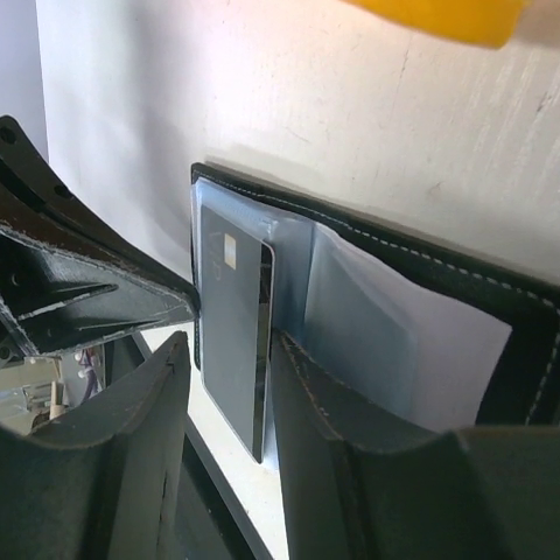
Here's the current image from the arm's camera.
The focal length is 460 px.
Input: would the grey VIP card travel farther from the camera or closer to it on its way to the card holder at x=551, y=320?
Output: closer
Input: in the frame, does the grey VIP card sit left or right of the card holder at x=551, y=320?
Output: left
